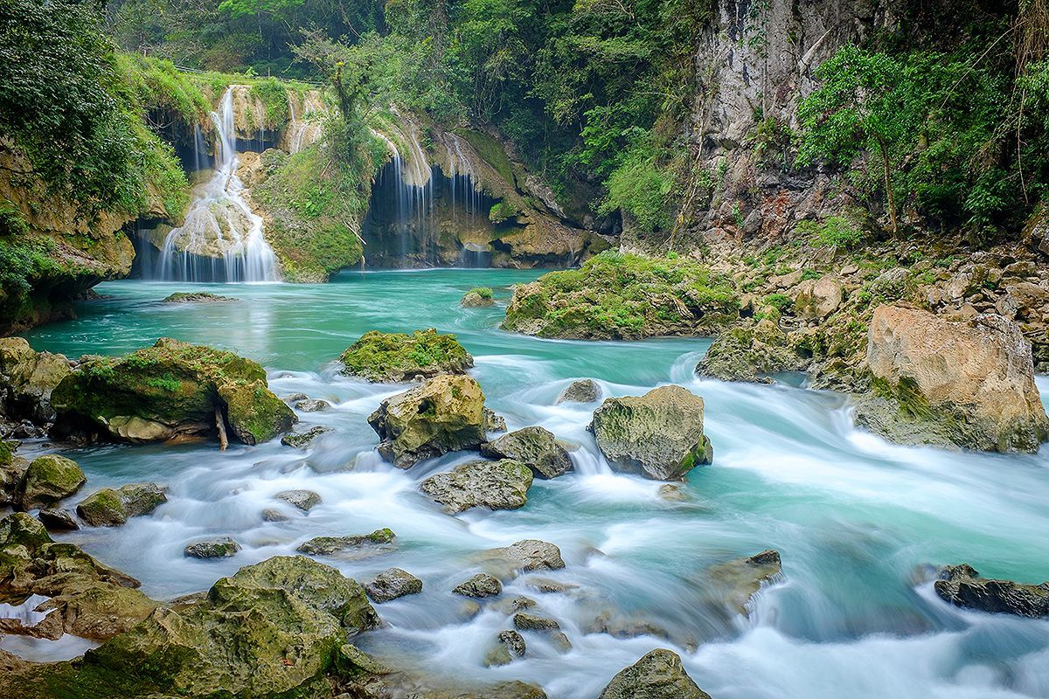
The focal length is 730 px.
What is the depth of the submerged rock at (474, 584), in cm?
526.6
